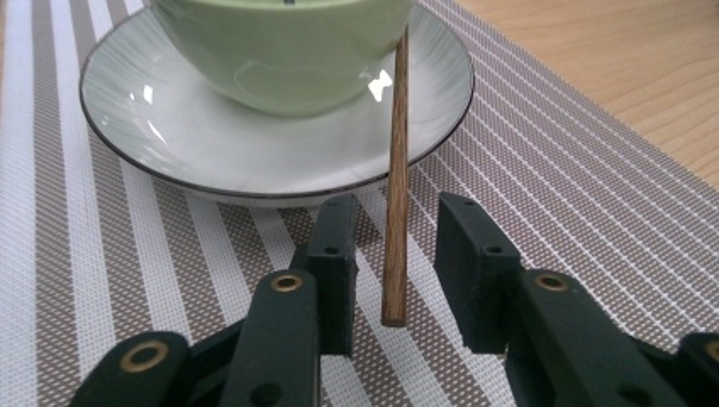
dist the green bowl at (284, 51) to point (2, 275)? Don't use digits.
Five inches
Give the depth of the green bowl at (284, 51) relative to the camera. Don't use digits.
Five inches
depth from camera for point (24, 26)
Don't use digits.
Ten inches
What is the Euclidean distance between point (24, 26) and point (650, 116)? Don't use digits.
Sixteen inches
Measure the straight-line distance from point (189, 19) to point (672, 138). Don't use digits.
Ten inches
So how far away from us is point (650, 116) in this picture? Don't use digits.
Nine inches
If I'm looking through this camera, how far away is point (672, 138)? Don't use digits.
Eight inches
What depth would a depth sensor at the camera report for point (543, 99)? Don't use digits.
Nine inches
